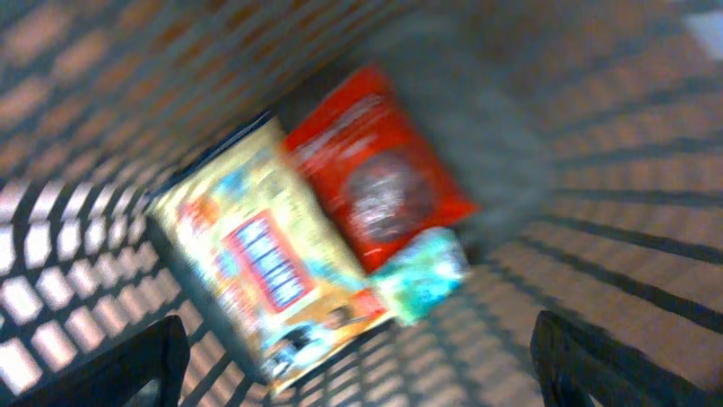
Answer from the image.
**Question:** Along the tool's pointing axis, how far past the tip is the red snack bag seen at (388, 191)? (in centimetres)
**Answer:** 22.7 cm in the pointing direction.

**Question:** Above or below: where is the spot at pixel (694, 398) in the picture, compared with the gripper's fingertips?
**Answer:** In the picture, the spot at pixel (694, 398) is below the gripper's fingertips.

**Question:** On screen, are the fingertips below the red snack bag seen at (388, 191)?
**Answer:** Yes.

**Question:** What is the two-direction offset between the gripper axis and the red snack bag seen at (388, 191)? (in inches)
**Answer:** To line the gripper up with the red snack bag seen at (388, 191) in its own frame, it should move 0.9 in to the right and 2.4 in down.

